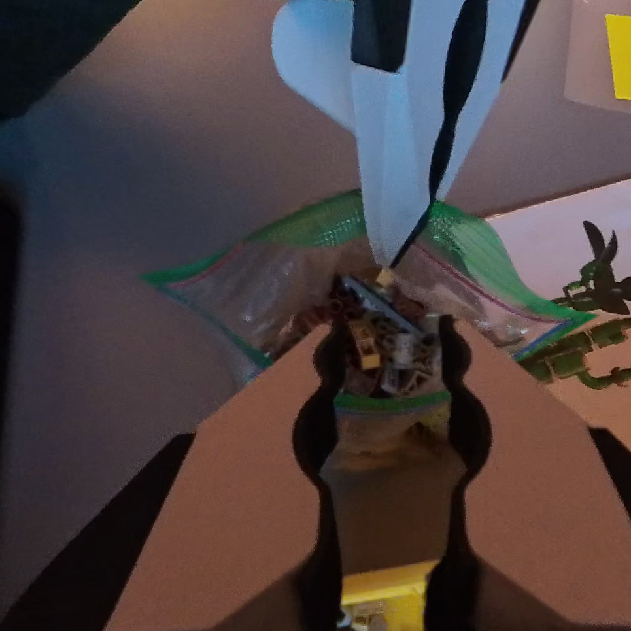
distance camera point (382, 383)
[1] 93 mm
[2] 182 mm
[2]
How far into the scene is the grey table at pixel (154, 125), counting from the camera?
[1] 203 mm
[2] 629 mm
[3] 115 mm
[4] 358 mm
[4]
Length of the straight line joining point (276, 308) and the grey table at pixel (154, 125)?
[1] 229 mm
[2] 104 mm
[1]
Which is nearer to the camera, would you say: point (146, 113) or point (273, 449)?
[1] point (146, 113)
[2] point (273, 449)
[2]
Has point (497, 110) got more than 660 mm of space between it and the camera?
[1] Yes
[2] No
[2]
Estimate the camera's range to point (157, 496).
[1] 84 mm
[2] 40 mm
[1]
